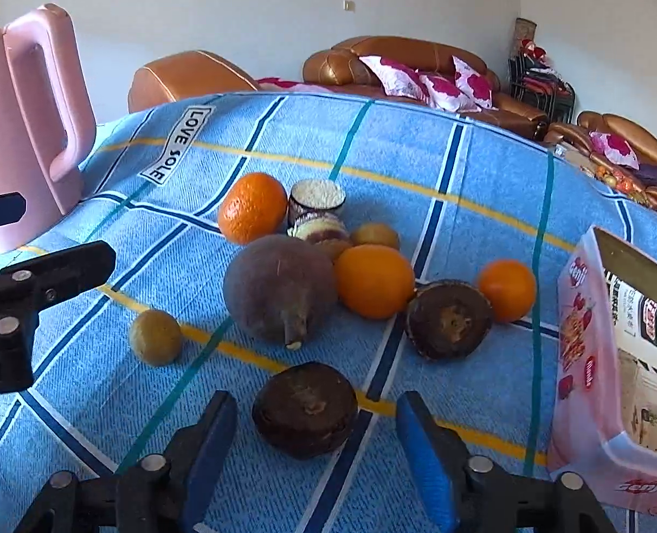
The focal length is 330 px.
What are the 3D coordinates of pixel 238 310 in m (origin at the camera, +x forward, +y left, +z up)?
(0.131, 0.036, -0.017)

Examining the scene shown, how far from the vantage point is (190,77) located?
34.60 inches

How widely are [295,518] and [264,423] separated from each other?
0.122 ft

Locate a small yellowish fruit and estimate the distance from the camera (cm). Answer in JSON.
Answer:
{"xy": [156, 337], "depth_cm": 12.9}

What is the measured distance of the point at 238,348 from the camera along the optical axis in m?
0.147

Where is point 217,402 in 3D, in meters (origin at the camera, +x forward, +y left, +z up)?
(0.095, 0.035, -0.043)

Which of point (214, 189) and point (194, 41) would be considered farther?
point (194, 41)

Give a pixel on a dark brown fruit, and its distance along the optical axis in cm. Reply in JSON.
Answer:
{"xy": [449, 320], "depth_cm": 13.9}

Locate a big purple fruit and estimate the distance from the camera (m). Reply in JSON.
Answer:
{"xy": [281, 287], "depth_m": 0.125}

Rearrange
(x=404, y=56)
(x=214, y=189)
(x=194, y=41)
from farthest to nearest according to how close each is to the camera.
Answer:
(x=404, y=56), (x=194, y=41), (x=214, y=189)

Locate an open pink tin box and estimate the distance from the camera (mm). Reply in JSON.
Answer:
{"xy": [581, 328], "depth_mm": 130}

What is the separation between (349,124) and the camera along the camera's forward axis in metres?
0.254

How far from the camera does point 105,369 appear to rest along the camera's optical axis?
0.130m

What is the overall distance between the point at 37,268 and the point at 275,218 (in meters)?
0.130

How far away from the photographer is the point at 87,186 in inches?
11.24

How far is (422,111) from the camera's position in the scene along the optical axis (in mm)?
249

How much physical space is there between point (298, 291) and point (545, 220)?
192 millimetres

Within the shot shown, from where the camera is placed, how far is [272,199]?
0.186 metres

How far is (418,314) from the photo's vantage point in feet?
0.463

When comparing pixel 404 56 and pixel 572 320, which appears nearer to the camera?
pixel 572 320

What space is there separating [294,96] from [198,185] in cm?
12.1
